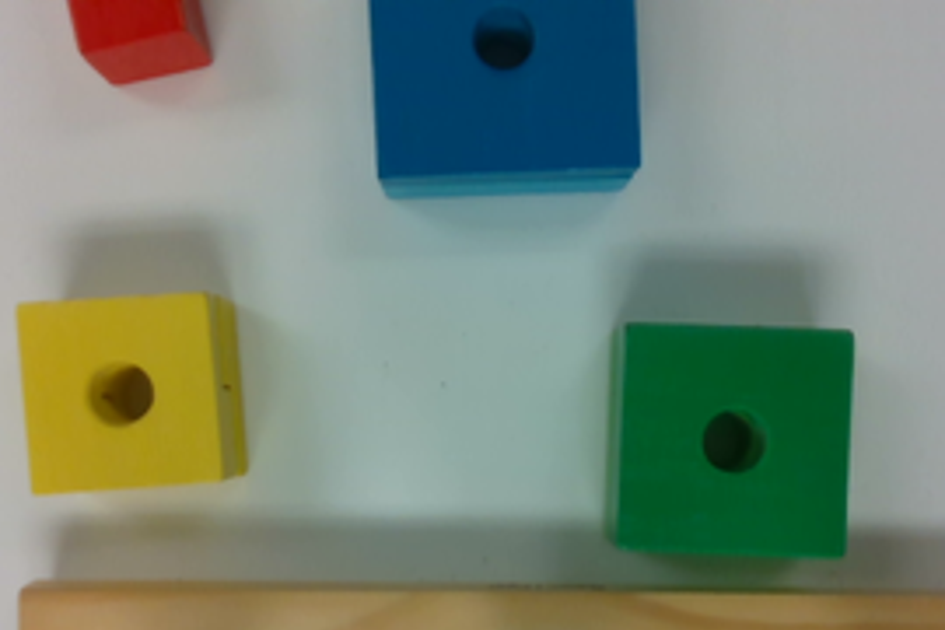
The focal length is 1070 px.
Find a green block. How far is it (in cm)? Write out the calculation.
Pixel: (729, 414)
Opposite edges: (615, 437), (849, 445)
Size in the image = √((849 − 615)² + (445 − 437)²) = 234 px
Physical size ≈ 6.0 cm
Depth = focal length × physical size ÷ size in the image = 1070 × 6.0 ÷ 234 = 27.4 cm
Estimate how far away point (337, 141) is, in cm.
30.6
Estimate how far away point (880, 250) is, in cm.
30.8
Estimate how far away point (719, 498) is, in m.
0.280
